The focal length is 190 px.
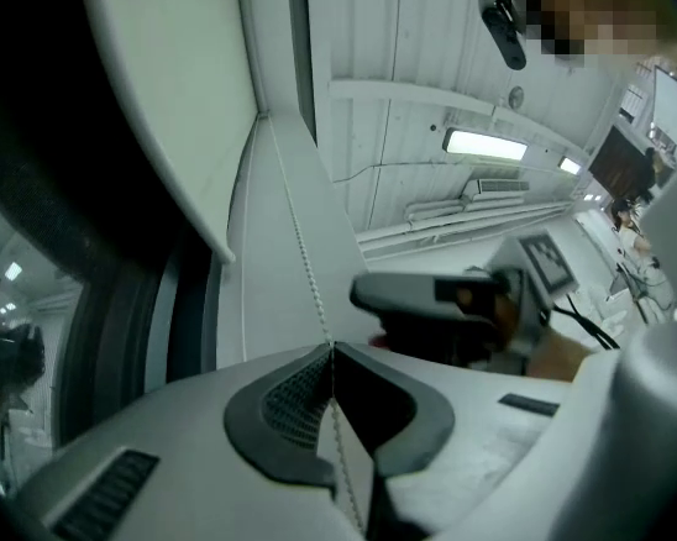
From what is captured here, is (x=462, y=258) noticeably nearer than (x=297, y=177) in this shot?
No

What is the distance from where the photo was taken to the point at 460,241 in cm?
233.3

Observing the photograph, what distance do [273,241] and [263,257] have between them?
0.04 meters

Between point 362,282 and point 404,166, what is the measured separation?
188.8cm

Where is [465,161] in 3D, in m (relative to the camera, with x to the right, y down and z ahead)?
(1.428, -1.192, 1.647)

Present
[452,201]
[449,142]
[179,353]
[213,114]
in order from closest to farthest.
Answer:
[179,353] < [213,114] < [449,142] < [452,201]

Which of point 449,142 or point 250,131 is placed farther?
point 449,142

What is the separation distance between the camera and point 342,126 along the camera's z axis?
116.3 centimetres

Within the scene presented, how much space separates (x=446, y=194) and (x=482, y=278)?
2504mm

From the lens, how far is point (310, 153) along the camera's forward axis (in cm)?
47.4

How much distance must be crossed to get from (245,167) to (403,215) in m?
2.12

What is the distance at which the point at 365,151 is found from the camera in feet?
4.55

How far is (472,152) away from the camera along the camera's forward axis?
1211 mm

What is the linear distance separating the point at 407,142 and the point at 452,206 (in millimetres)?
1098

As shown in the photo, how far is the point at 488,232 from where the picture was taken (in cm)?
236.2

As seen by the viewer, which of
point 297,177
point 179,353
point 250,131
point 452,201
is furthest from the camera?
point 452,201

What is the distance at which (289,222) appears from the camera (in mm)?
336

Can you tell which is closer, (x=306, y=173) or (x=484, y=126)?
(x=306, y=173)

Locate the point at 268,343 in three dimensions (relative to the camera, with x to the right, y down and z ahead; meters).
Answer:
(-0.091, 0.098, 0.230)

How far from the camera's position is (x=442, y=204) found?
2.06m

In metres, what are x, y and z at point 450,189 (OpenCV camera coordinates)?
(1.399, -0.982, 1.992)

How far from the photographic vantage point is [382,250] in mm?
2209

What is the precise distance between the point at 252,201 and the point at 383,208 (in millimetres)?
1910
